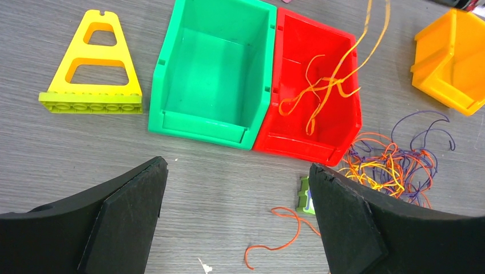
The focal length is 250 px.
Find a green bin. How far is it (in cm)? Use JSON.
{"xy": [211, 85], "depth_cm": 33.9}
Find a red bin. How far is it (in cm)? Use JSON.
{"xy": [307, 39], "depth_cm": 34.9}
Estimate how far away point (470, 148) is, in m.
0.467
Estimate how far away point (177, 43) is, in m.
0.283
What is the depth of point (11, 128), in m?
0.256
